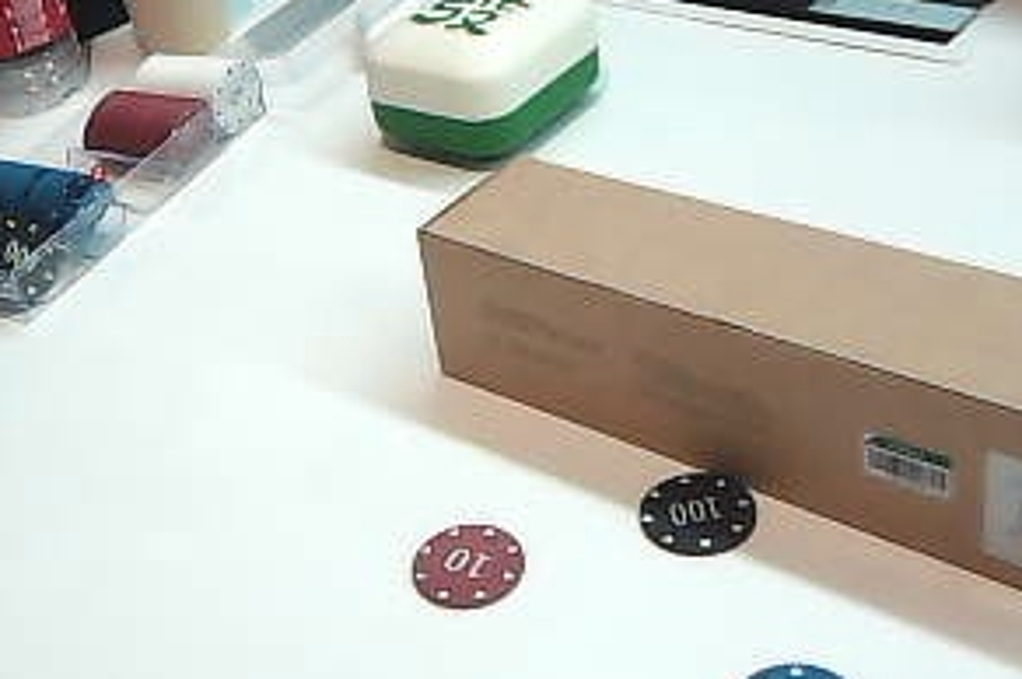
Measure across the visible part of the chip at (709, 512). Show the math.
Real span ≈ 3.9 cm
Edges: (638, 512), (757, 512)
Span in pixels = 757 - 638 = 119 px
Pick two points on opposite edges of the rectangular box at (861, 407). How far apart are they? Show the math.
Real span ≈ 9.0 cm
Edges: (834, 519), (901, 250)
Span in pixels = √((901 - 834)² + (519 - 250)²) = 277 px
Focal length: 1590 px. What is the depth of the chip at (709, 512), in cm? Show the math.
Depth = focal length · real span / span in pixels = 1590 · 3.9 / 119 = 52.1 cm
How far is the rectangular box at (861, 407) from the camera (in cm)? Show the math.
Depth = focal length · real span / span in pixels = 1590 · 9.0 / 277 = 51.7 cm
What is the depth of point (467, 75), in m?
0.73
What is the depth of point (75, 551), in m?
0.59
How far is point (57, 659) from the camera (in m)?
0.54
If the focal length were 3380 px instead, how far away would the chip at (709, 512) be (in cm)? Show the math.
Depth = focal length · real span / span in pixels = 3380 · 3.9 / 119 = 110.8 cm
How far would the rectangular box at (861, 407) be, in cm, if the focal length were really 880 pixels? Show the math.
Depth = focal length · real span / span in pixels = 880 · 9.0 / 277 = 28.6 cm
